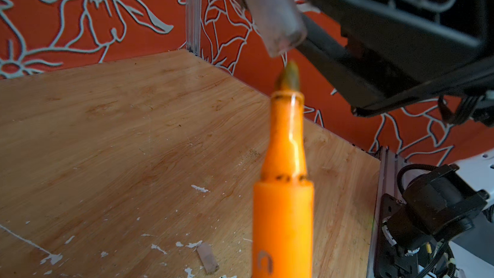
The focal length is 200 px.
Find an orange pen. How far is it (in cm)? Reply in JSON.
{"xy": [282, 213], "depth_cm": 5.0}
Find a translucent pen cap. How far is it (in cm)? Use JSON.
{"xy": [277, 23], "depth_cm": 6.9}
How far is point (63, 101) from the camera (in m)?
0.37
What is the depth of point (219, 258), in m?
0.27
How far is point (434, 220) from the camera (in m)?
0.28
